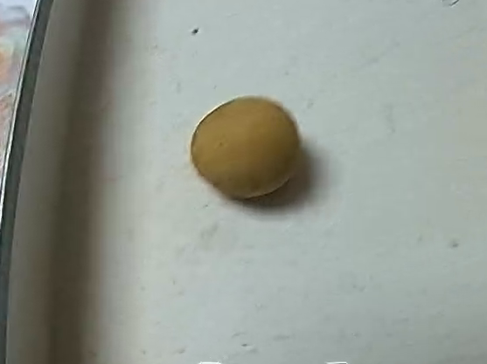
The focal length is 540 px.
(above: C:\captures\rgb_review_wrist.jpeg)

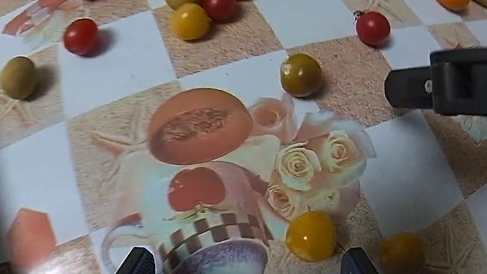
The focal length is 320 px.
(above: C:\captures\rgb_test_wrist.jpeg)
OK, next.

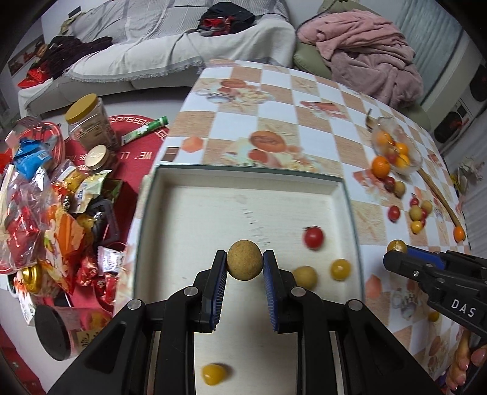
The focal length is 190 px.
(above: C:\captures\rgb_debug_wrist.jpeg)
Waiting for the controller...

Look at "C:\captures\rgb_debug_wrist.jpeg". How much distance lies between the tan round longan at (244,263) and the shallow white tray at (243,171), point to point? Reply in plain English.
A string stretched from the tan round longan at (244,263) to the shallow white tray at (243,171) would measure 108 millimeters.
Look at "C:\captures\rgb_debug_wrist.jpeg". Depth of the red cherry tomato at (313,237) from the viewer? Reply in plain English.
From where the picture was taken, the red cherry tomato at (313,237) is about 175 millimeters away.
